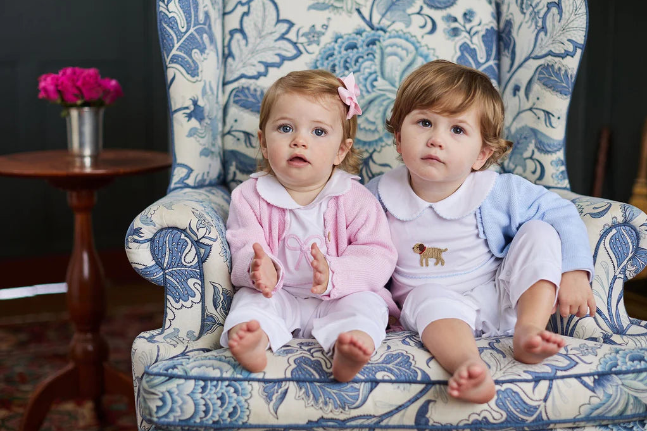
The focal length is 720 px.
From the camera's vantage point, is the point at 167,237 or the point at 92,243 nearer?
the point at 167,237

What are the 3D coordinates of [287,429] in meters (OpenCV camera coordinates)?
(-0.06, 0.35, 1.17)

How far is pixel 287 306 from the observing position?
1431 millimetres

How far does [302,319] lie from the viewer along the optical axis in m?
1.44

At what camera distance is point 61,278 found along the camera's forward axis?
3106 millimetres

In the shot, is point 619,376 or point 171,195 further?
point 171,195

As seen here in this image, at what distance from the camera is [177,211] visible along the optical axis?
1352 mm

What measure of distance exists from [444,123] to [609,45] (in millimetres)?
1863

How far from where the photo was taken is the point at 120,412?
2.10 metres

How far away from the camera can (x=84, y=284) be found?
199 cm

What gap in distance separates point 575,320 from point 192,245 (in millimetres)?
741

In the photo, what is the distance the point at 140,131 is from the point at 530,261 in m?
2.22

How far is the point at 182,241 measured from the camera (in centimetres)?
135

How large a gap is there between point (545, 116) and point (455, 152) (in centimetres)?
46

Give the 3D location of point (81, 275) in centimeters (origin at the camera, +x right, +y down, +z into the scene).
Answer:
(-66, 17, 199)

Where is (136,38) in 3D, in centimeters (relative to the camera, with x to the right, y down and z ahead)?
(-81, -76, 312)

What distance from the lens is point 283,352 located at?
124 centimetres

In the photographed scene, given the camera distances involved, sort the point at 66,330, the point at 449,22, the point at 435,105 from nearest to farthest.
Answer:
the point at 435,105 < the point at 449,22 < the point at 66,330

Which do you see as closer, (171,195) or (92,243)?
(171,195)

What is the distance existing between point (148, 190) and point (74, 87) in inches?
49.3

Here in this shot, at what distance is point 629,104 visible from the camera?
297cm

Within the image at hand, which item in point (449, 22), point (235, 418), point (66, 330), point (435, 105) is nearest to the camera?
point (235, 418)

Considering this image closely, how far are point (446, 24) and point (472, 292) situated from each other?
765mm
